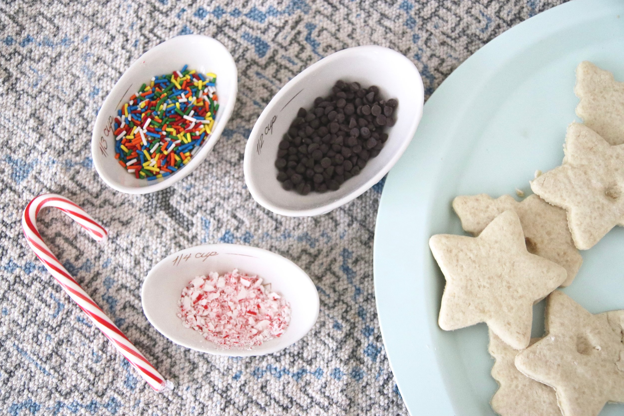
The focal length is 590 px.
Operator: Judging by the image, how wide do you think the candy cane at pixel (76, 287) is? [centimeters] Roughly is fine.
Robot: 4 cm.
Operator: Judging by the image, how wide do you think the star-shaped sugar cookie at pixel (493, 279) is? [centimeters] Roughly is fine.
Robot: 7 cm.
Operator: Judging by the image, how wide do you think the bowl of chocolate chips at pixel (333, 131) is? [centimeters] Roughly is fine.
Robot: 8 cm.
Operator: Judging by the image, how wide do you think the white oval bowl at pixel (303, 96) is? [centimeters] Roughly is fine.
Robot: 8 cm.
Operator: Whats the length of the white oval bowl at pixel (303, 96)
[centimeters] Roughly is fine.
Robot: 12 cm.
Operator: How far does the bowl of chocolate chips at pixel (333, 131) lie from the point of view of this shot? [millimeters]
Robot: 348 mm.
